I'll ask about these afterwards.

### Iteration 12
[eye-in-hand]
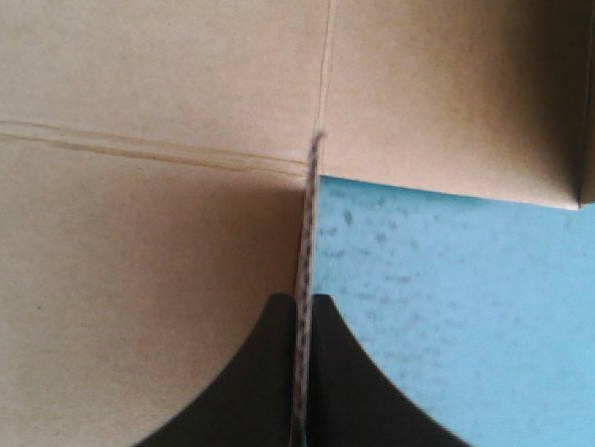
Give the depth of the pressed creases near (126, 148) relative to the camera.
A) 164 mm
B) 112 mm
A
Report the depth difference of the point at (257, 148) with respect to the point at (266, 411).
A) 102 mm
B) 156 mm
A

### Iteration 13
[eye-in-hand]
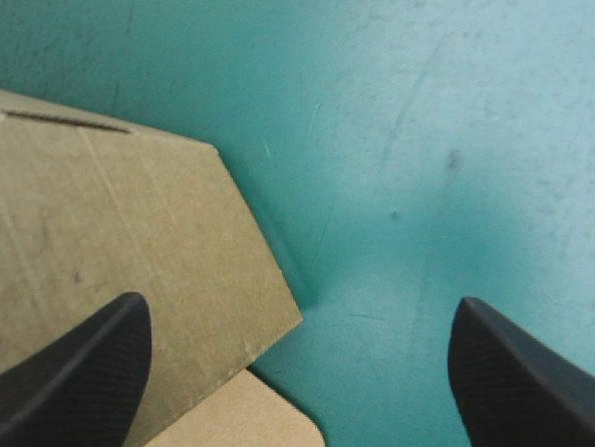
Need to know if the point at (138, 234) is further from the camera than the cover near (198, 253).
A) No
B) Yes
A
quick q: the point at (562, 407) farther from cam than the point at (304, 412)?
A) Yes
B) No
B
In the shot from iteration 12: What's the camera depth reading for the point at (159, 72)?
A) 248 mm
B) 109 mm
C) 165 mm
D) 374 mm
C

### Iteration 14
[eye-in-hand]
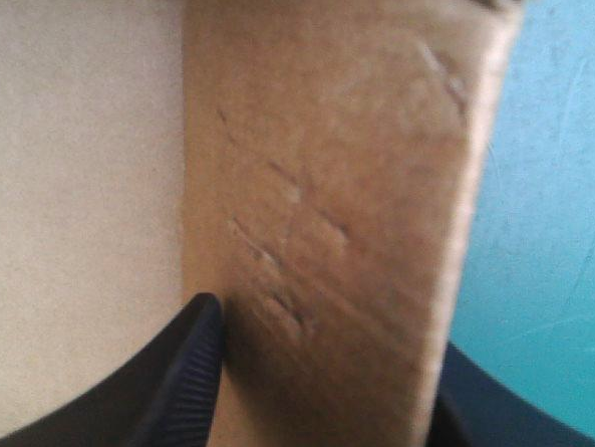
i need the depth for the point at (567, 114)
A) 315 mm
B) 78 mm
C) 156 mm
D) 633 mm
C
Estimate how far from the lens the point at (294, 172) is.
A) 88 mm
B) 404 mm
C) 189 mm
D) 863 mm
A
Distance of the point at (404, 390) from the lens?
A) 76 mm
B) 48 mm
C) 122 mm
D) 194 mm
A
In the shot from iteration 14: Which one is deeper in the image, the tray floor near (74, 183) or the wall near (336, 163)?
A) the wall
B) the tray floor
B
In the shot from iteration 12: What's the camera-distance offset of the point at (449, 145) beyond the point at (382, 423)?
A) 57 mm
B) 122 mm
B
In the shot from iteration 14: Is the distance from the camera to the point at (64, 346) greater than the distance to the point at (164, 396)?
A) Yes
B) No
A
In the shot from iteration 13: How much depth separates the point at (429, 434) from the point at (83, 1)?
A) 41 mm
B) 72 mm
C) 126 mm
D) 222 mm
A
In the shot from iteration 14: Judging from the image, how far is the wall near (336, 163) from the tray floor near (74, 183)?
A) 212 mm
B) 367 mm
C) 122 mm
C
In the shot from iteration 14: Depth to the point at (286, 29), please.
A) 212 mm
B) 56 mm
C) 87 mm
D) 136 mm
C
